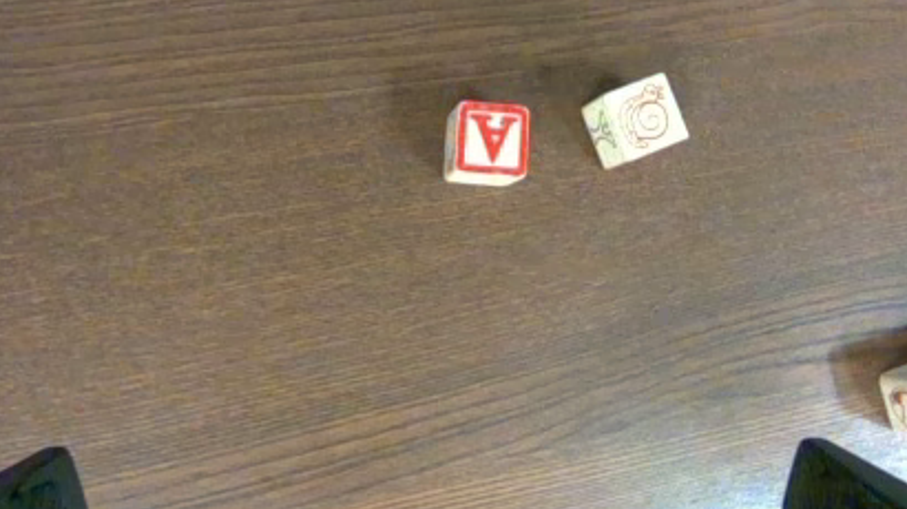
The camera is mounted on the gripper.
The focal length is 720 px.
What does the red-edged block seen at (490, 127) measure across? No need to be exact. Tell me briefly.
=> Best guess: 3 centimetres.
